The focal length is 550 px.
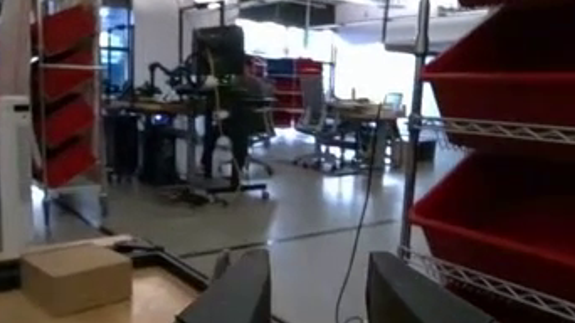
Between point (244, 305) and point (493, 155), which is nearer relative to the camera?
point (244, 305)

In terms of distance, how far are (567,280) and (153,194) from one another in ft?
14.395

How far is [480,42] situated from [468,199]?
1.240 feet

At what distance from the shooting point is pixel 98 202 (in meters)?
4.596

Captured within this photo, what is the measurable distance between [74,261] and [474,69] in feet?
3.329

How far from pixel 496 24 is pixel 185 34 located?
5034mm

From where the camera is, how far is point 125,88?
18.877 feet

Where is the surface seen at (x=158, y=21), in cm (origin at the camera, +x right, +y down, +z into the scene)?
(-142.1, -154.4, 597.5)

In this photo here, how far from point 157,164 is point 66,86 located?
137.2 cm

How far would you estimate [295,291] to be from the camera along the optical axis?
2878 millimetres

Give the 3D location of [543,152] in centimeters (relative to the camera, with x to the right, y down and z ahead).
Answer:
(49.4, -1.7, 107.5)

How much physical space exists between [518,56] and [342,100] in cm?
483.1

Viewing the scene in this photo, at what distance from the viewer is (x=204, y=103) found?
5.090 meters

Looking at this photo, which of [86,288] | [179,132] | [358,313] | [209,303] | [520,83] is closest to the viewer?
[209,303]

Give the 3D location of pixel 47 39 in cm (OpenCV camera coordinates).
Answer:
(-191.9, -97.5, 427.7)

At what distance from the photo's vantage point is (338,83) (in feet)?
20.487

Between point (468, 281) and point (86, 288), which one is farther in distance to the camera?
point (468, 281)

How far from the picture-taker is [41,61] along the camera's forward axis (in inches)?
168.06

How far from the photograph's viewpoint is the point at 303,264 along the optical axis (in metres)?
3.334

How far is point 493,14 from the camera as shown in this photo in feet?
4.418

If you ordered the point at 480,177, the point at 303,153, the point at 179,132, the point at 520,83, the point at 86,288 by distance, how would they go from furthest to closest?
the point at 303,153 > the point at 179,132 > the point at 480,177 > the point at 520,83 > the point at 86,288

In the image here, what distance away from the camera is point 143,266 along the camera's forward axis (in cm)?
81.6

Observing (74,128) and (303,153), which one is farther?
(303,153)
